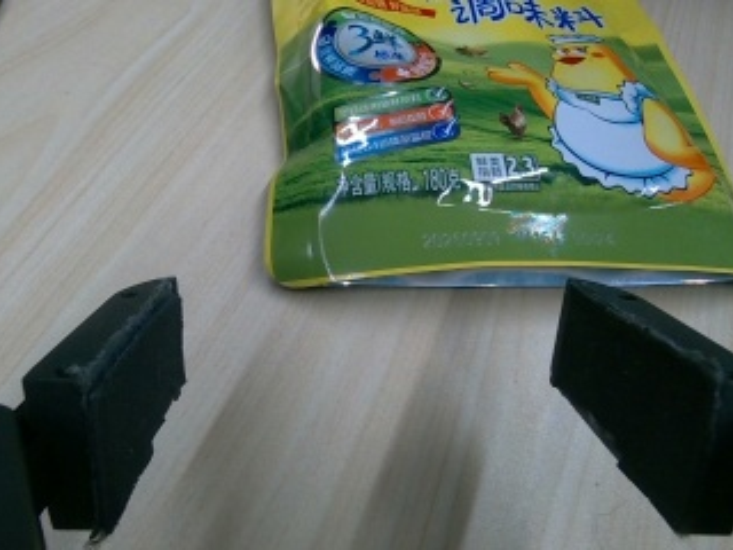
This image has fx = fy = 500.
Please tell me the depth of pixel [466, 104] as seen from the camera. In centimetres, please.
15.2
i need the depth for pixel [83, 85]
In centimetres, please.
16.2
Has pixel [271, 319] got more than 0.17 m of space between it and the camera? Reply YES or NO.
NO.
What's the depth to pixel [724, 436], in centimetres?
6.8
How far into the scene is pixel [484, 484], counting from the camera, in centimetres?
12.0
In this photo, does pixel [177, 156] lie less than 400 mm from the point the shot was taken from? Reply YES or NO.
YES.
